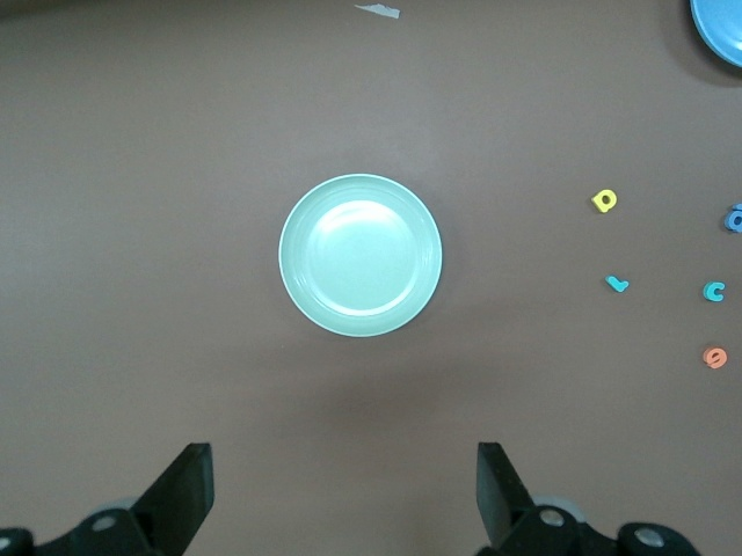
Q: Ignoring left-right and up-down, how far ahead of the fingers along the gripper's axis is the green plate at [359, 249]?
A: Around 40.1 cm.
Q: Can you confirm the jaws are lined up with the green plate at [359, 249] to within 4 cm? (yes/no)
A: No.
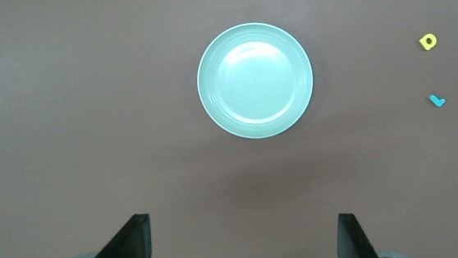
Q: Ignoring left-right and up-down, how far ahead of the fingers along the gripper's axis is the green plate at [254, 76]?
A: Around 40.1 cm.
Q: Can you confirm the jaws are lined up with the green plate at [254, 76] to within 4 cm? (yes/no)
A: No.
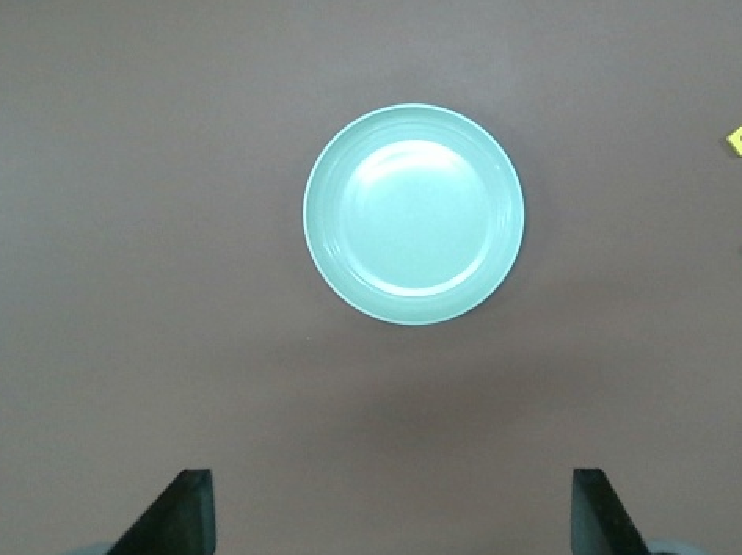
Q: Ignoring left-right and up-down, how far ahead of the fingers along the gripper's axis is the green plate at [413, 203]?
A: Around 40.1 cm.
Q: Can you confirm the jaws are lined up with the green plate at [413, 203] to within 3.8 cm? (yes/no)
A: No.
